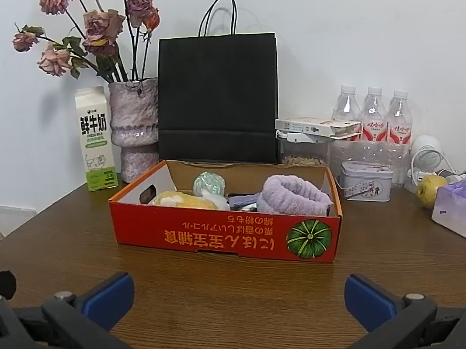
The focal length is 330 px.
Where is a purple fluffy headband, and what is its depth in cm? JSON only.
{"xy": [292, 194], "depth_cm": 40.6}
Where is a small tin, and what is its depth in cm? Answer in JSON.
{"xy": [366, 181], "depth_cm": 62.0}
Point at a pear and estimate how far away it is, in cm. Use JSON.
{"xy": [429, 189], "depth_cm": 55.9}
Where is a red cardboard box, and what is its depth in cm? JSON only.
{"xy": [226, 233], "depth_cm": 43.4}
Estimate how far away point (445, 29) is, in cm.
58.2
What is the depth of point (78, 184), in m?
0.904
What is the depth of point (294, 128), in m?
0.639
